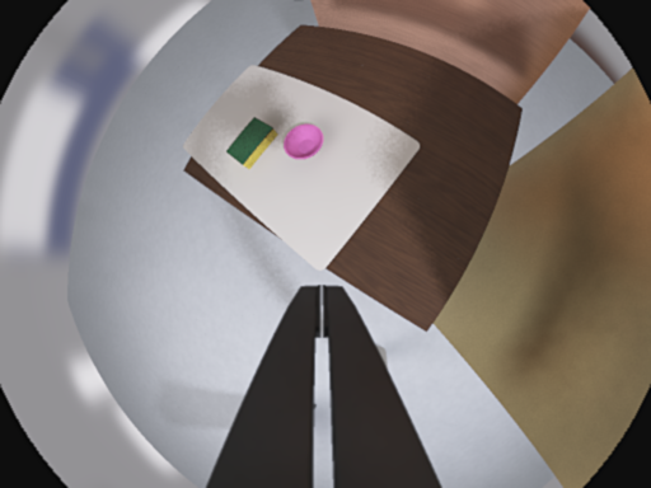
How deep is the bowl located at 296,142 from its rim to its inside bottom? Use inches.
0.9
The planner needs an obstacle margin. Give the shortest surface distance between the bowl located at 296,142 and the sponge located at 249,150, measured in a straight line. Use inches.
1.4
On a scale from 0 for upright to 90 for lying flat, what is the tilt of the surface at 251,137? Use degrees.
90
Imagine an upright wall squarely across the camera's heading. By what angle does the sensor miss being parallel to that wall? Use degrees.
78
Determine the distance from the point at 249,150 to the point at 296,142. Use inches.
3.9
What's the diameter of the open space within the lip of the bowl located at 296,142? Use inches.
3.0
